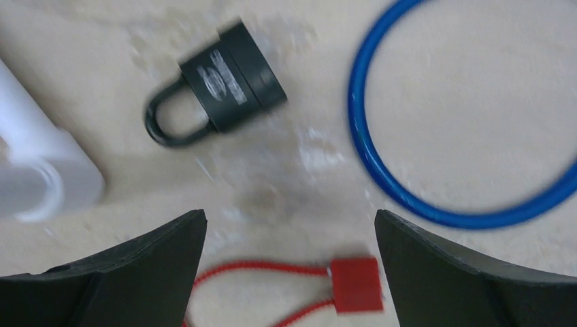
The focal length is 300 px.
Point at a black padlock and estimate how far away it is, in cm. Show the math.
Position in the image: (227, 74)
Edges: (147, 129), (265, 60)
Apparent size = sqrt((265 - 147)^2 + (129 - 60)^2) = 137 px
Physical size: about 8.7 cm
Distance = focal length * physical size / apparent size = 300 * 8.7 / 137 = 19.1 cm
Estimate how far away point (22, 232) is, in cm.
19.8
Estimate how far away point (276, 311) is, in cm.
20.4
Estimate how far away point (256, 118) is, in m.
0.20
